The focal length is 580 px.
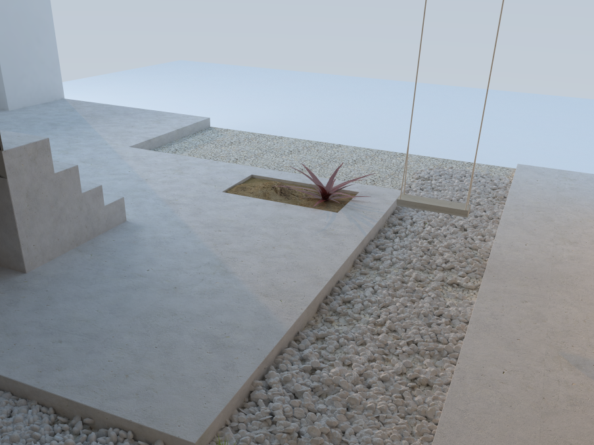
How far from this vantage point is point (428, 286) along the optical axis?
3659 mm

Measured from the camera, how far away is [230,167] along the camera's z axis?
552 centimetres

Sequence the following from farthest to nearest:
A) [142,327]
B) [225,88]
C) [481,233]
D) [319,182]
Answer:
[225,88], [319,182], [481,233], [142,327]

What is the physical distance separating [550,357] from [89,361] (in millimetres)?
2254

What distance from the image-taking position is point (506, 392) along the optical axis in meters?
2.60

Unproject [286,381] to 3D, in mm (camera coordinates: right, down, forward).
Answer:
(-47, 732, 2627)

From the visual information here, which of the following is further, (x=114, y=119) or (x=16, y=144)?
(x=114, y=119)

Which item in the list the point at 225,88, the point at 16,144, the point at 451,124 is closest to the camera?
the point at 16,144

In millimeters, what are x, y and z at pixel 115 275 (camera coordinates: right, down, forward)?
(-1070, 316, 3412)

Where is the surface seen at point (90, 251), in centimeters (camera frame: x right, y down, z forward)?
(-133, 18, 372)

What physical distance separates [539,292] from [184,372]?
2.22 m

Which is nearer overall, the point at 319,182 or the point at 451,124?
the point at 319,182

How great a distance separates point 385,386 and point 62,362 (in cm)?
150

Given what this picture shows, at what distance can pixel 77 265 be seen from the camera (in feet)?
11.6

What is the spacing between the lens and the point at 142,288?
3.28 metres

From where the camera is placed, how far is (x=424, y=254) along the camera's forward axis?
13.5 feet

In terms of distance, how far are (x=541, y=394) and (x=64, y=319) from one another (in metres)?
2.36

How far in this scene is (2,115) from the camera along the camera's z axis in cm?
716

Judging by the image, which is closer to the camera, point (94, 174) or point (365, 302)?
point (365, 302)

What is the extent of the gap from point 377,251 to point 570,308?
1289 millimetres

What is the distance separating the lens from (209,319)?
300 centimetres

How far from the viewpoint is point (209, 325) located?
2944mm

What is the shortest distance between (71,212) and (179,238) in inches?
27.5
